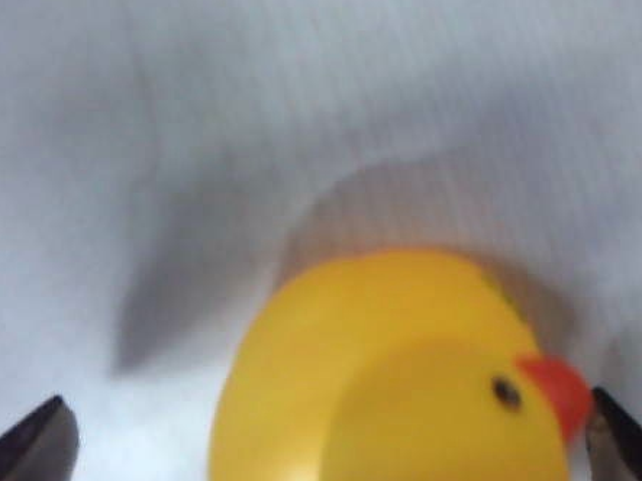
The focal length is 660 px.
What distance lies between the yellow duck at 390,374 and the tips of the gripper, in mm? 21
